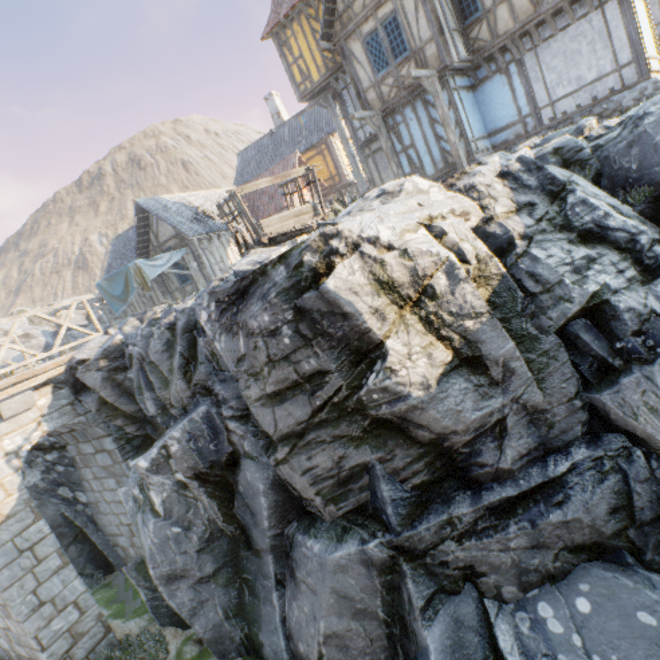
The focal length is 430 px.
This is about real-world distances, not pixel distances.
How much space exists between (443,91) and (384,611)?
14692mm

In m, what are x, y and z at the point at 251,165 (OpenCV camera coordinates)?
(-5.84, -12.48, 32.94)

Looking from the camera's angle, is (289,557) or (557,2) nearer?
(289,557)

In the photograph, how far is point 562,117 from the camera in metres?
13.2

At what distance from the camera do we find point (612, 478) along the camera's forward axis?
585 cm

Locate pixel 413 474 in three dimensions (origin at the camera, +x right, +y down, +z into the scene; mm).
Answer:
(1316, 2229, 6601)

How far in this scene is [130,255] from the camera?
27.7 m

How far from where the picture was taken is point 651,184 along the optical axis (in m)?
7.14

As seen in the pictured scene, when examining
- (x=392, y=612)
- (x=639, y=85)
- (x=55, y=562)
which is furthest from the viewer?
(x=639, y=85)

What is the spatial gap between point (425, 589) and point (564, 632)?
200 cm

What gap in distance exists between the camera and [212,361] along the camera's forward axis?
7906 millimetres

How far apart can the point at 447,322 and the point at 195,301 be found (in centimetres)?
466

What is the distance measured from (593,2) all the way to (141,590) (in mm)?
19429

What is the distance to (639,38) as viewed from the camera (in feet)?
36.6

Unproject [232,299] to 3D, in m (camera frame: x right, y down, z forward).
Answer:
(-1.52, -0.49, 6.98)

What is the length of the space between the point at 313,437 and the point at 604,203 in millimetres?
6106

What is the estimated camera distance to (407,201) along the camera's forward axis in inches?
255

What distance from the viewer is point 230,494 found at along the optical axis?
821 cm

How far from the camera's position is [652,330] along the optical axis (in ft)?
18.5

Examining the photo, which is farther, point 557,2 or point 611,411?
point 557,2

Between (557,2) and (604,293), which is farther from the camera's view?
(557,2)

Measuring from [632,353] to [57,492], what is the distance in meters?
14.6

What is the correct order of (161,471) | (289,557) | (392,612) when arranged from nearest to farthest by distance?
(392,612)
(289,557)
(161,471)
